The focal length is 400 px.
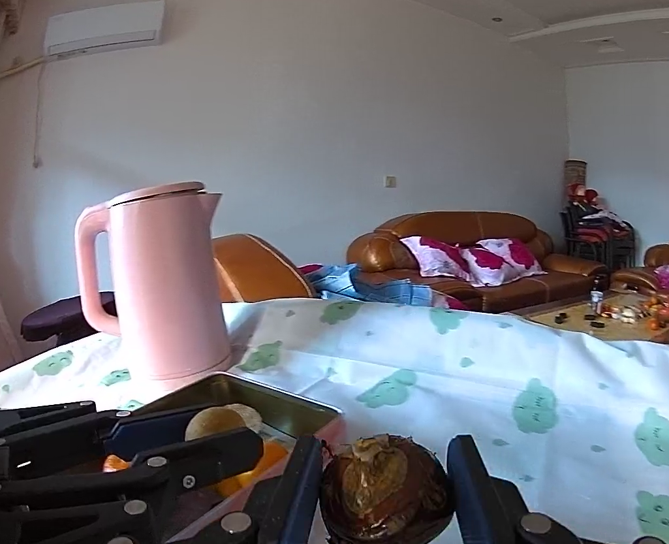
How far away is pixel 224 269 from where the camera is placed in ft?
4.756

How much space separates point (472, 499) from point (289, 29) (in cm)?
310.3

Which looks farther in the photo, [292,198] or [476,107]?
[476,107]

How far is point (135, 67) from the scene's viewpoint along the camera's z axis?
84.47 inches

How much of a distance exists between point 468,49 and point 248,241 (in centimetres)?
302.4

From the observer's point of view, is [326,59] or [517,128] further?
[517,128]

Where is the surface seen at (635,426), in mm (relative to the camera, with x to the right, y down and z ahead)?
(267, 127, 262)

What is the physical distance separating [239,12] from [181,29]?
42.3 centimetres

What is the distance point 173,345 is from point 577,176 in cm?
467.2

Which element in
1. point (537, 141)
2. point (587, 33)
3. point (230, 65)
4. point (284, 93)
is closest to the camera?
point (230, 65)

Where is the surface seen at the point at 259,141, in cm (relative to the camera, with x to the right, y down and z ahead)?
(-51.5, -89.0, 258.5)

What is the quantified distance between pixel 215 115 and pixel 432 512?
271.8cm

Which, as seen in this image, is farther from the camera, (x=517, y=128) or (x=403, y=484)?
(x=517, y=128)

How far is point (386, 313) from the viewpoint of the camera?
46.5 cm

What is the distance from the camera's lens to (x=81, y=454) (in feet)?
0.438

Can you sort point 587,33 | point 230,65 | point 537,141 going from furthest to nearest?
point 537,141, point 587,33, point 230,65

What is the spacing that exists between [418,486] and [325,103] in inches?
116.36

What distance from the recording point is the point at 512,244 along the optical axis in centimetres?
297.1

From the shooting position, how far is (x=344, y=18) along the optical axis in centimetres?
270.4

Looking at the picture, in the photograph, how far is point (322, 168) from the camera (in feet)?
9.213

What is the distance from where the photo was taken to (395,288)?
170.0 centimetres

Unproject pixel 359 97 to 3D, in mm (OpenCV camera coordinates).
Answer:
(153, -1338, 2856)

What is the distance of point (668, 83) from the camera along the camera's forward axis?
8.862 ft
